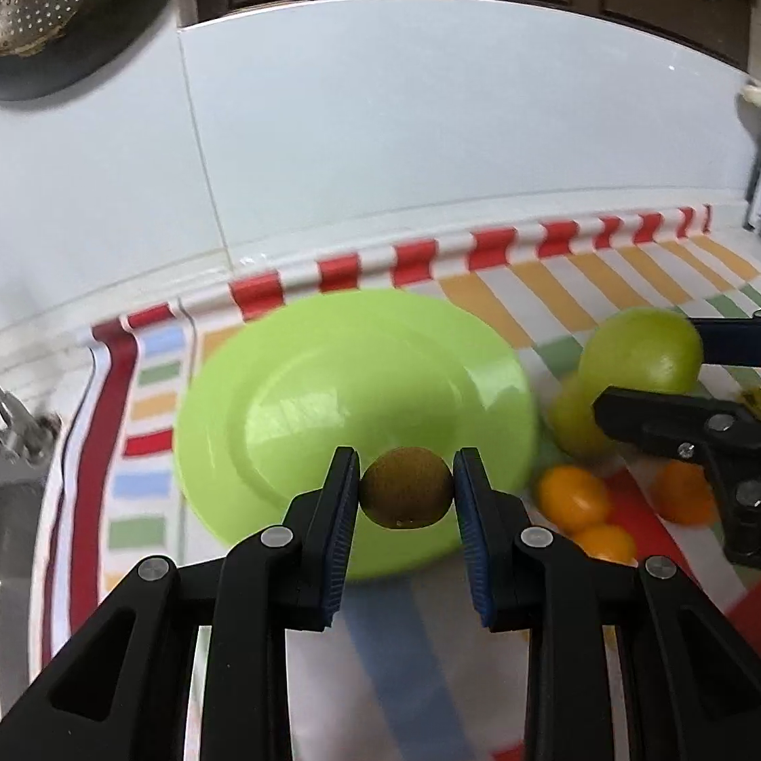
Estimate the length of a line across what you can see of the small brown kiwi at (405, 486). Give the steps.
True size ≈ 2.4 cm
Endpoints: (404, 447), (408, 530)
Size in pixels = √((408 - 404)² + (530 - 447)²) = 83 px
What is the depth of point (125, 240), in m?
0.275
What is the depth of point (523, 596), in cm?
6.7
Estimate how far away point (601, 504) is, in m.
0.180
